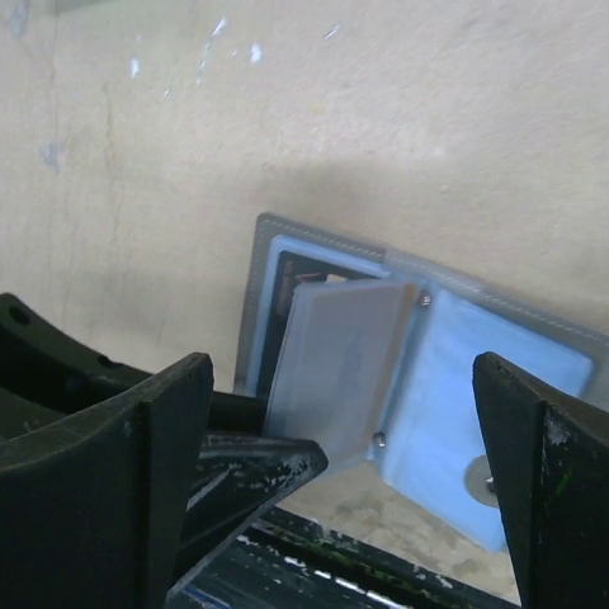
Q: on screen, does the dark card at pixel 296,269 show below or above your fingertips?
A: above
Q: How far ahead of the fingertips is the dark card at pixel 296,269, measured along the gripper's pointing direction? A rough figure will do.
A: 6 centimeters
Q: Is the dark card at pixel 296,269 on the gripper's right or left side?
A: left
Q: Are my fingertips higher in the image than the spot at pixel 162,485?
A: yes
